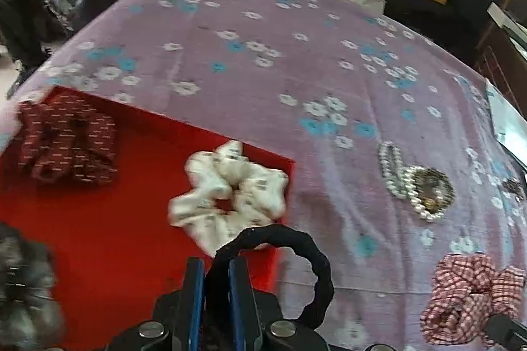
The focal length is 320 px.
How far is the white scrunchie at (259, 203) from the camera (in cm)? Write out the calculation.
Physical size ~ 7.7 cm
Edge pixels: (192, 238), (255, 163)
Apparent size = sqrt((255 - 192)**2 + (238 - 163)**2) = 98 px
Depth = focal length * physical size / apparent size = 320 * 7.7 / 98 = 25.1 cm
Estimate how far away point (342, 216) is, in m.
0.29
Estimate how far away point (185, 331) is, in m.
0.07
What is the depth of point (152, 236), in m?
0.24
